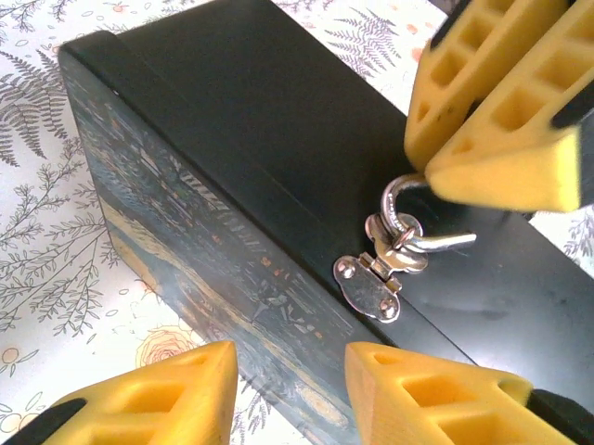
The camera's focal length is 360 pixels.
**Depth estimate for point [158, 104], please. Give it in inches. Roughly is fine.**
5

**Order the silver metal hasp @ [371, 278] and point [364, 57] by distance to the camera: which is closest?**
silver metal hasp @ [371, 278]

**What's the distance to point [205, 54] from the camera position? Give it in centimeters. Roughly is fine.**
13

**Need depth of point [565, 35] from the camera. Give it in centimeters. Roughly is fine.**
8

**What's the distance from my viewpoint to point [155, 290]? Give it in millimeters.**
252

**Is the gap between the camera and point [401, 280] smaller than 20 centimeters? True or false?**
True.

